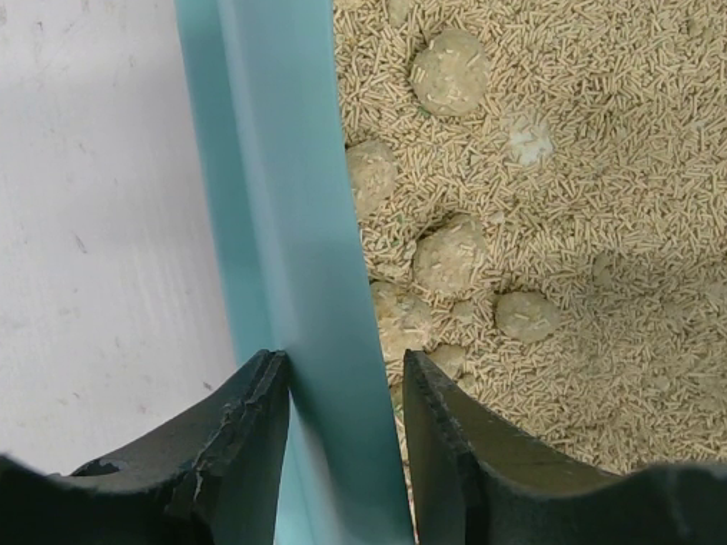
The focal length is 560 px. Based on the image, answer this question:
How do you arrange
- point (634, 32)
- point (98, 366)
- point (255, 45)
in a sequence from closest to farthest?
point (255, 45), point (634, 32), point (98, 366)

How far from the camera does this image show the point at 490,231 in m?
0.26

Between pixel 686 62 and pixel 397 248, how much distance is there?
15.1cm

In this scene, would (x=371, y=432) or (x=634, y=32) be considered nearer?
(x=371, y=432)

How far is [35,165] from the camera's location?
9.98 inches

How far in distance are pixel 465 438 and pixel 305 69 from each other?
0.07 m

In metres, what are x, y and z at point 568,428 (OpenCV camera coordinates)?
(0.098, 0.075, 0.268)

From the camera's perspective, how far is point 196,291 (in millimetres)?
267

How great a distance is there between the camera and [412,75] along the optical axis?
0.759ft

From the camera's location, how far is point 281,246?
0.11 metres

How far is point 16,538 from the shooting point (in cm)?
3.4

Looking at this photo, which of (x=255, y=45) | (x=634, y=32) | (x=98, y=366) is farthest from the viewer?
(x=98, y=366)

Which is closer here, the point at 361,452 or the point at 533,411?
the point at 361,452

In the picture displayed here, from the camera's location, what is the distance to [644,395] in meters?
0.27

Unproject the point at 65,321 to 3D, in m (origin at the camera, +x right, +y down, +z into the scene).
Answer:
(-0.144, 0.023, 0.264)

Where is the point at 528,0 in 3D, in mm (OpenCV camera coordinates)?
(70, -115, 242)

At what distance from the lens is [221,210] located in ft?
0.85

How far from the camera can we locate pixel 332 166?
109 mm

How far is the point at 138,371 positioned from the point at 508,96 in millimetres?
216

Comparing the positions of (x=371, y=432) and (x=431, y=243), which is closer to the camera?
(x=371, y=432)

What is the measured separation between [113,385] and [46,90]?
141 millimetres

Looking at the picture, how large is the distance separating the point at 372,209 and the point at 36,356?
179 mm

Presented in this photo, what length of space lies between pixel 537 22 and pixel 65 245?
23.5cm
